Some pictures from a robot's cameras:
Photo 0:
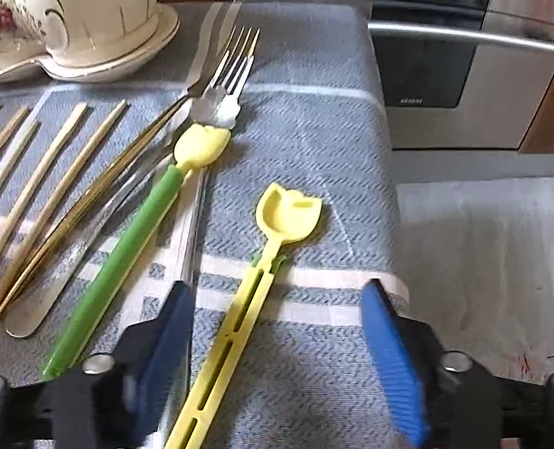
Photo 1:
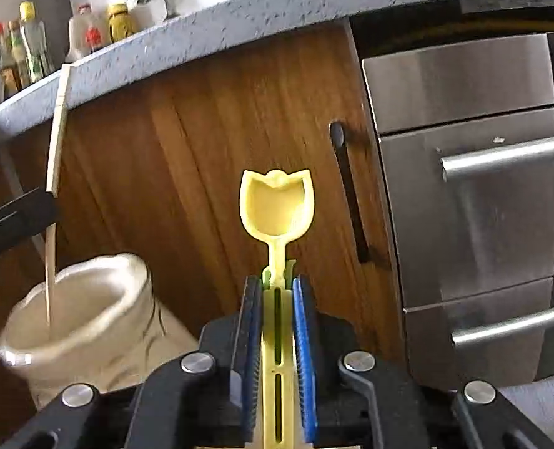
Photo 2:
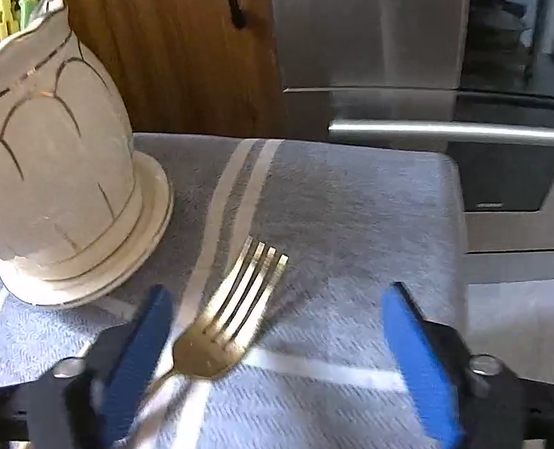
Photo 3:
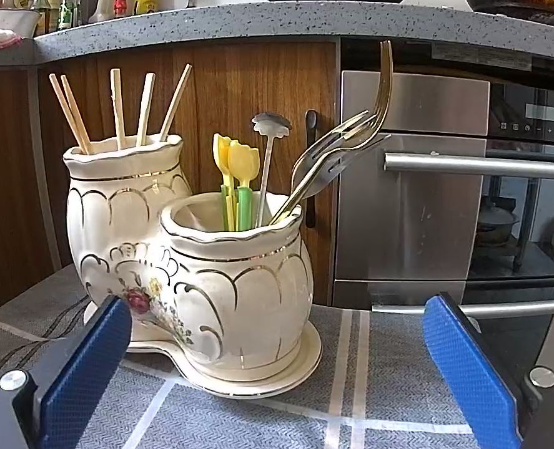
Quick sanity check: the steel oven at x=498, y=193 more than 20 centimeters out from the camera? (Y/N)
Y
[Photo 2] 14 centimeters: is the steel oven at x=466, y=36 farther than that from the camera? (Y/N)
Y
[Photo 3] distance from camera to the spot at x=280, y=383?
21.6 centimeters
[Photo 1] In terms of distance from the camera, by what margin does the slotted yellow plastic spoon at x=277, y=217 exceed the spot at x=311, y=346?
5.1 centimeters
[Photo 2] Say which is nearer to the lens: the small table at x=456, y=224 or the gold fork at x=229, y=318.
the gold fork
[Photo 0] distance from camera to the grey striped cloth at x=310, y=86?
21.2 centimeters
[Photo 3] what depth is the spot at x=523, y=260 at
50.3 centimeters
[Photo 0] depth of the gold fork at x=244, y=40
22.4 centimeters
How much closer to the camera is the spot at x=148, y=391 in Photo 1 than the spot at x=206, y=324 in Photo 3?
12.4 centimeters
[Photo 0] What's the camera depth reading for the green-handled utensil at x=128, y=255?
14.7 centimeters
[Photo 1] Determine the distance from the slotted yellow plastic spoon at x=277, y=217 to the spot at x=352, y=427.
8.5 centimeters
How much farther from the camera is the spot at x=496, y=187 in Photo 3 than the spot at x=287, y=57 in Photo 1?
13.1 centimeters
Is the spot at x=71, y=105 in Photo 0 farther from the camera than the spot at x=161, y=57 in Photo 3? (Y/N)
N
